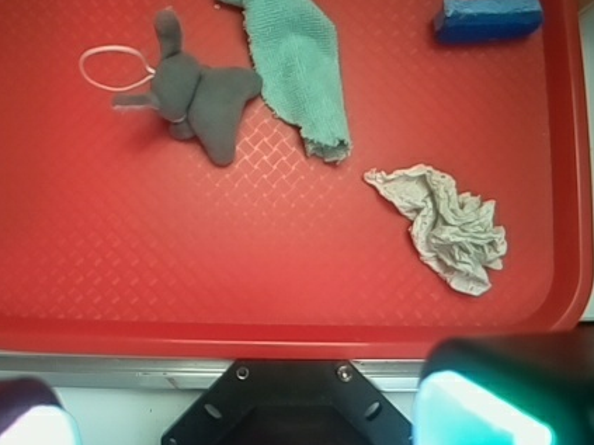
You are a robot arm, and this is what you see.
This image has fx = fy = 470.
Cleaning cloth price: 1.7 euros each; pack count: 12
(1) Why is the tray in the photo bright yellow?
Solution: It isn't yellow; it's red.
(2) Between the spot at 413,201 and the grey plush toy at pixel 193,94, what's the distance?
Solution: Somewhere around 14.7 centimetres.
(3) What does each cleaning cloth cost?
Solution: Each cleaning cloth costs 1.7 euros.
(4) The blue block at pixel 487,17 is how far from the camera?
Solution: That's 29.9 centimetres.
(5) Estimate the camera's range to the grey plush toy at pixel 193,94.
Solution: The camera is 26.8 centimetres from the grey plush toy at pixel 193,94.
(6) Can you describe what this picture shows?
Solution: A tray holds a grey soft toy with a loop, a green cloth, a crumpled piece of paper and a blue block, with part of a gripper at the bottom edge.
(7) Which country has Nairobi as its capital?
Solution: Kenya.
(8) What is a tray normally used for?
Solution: Carrying or holding things.
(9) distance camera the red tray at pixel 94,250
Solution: Close to 28.0 centimetres.
